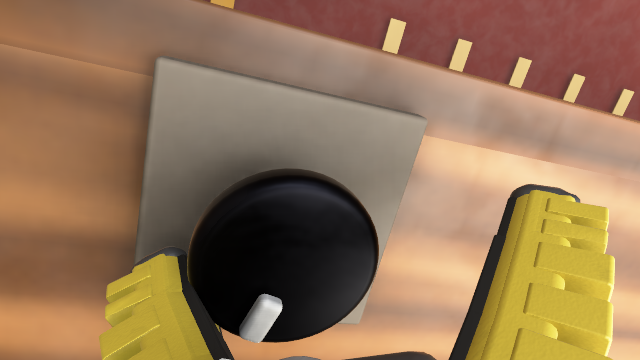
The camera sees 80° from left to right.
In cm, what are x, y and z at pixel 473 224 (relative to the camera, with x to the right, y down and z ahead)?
(7.3, 2.1, 18.3)

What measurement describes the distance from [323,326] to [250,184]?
56mm

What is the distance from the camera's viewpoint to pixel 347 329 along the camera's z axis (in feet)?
0.625

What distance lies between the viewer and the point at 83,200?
14.1cm

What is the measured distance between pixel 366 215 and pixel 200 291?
0.178 feet

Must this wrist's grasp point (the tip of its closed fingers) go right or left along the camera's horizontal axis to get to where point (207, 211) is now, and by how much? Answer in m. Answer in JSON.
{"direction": "left", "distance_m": 0.040}

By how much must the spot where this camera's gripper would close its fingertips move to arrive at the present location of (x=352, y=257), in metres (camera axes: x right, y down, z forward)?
(0.002, -0.002, -0.008)

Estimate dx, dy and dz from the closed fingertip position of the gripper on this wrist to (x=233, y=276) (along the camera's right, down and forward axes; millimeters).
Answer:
(-34, 3, -14)

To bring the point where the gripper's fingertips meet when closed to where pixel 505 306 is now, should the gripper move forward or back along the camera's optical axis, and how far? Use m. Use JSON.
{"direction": "back", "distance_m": 0.046}

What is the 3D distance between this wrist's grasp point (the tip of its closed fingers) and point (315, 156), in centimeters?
3.9

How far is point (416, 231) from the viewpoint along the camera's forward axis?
0.582ft

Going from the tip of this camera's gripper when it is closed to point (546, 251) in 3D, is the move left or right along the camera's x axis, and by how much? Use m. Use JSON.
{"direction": "right", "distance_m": 0.045}

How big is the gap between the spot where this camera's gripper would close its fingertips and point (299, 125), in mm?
49

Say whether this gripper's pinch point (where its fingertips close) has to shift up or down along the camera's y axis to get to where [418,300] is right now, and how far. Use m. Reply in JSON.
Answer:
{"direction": "down", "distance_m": 0.035}

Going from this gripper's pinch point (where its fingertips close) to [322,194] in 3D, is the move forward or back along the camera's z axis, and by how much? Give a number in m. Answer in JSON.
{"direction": "back", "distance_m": 0.018}

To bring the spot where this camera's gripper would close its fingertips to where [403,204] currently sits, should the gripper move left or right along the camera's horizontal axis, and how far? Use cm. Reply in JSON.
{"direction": "right", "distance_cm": 2.9}

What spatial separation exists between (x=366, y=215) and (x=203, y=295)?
0.054 m

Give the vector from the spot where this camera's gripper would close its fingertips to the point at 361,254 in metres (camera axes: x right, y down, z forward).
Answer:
(0.005, -0.002, -0.008)

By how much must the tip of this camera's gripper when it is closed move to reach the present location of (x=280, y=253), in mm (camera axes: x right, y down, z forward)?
(-20, -4, -14)

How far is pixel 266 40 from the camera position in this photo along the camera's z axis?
5.28 inches
